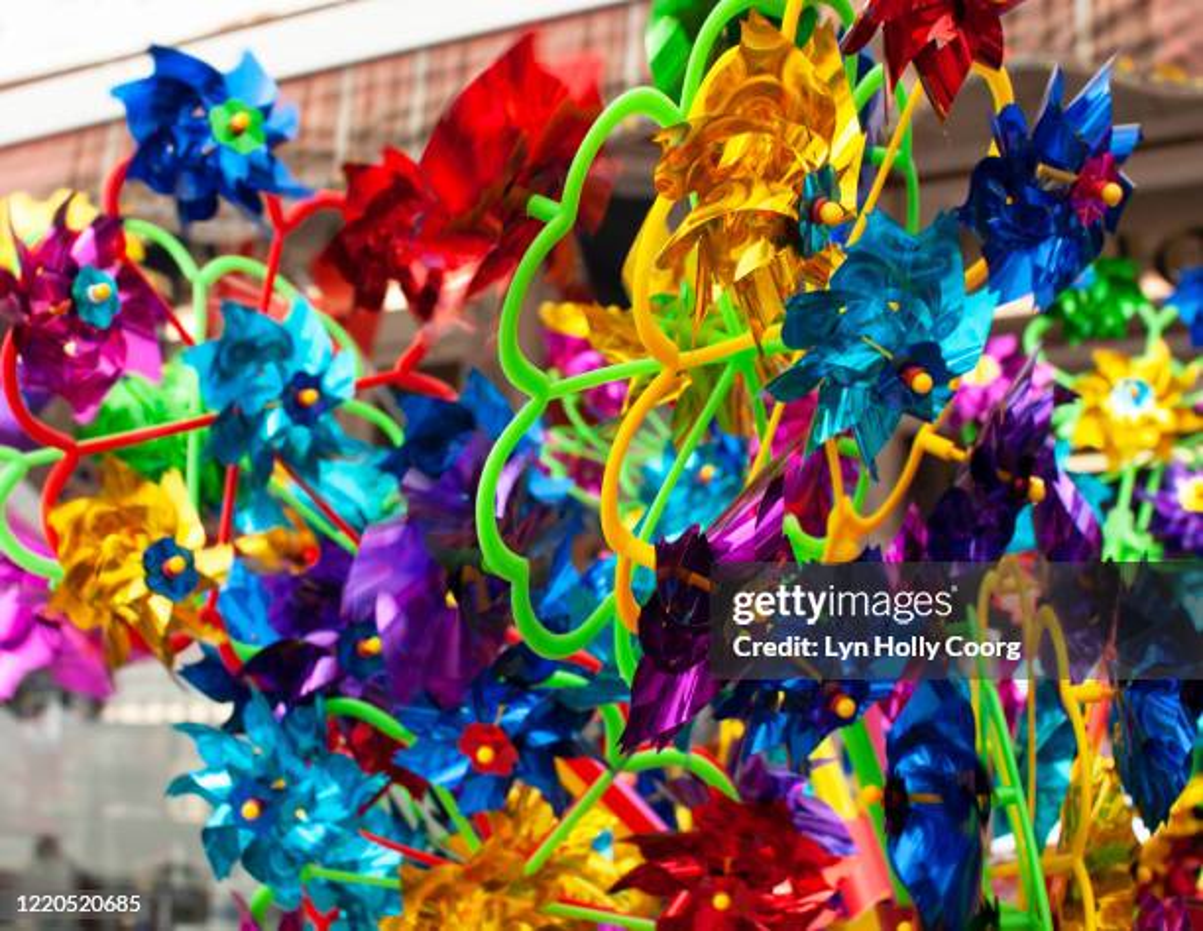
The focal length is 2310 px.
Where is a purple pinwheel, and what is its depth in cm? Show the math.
Pixel: (1013, 490)
Edge pixels: (993, 558), (1031, 370)
Size in pixels = sqrt((1031 - 993)^2 + (558 - 370)^2) = 192 px
True size: about 7.6 cm
Depth = focal length * true size / size in pixels = 2310 * 7.6 / 192 = 91.4 cm
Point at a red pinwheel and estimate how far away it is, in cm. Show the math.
Pixel: (464, 189)
Edge pixels: (354, 295), (594, 67)
Size in pixels = sqrt((594 - 354)^2 + (295 - 67)^2) = 331 px
True size: about 13.1 cm
Depth = focal length * true size / size in pixels = 2310 * 13.1 / 331 = 91.4 cm
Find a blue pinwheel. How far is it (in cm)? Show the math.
Pixel: (885, 334)
Edge pixels: (810, 446), (956, 224)
Size in pixels = sqrt((956 - 810)^2 + (446 - 224)^2) = 266 px
True size: about 9.6 cm
Depth = focal length * true size / size in pixels = 2310 * 9.6 / 266 = 83.4 cm
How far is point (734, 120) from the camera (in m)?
0.84
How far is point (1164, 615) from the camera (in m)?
0.92
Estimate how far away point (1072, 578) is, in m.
0.94
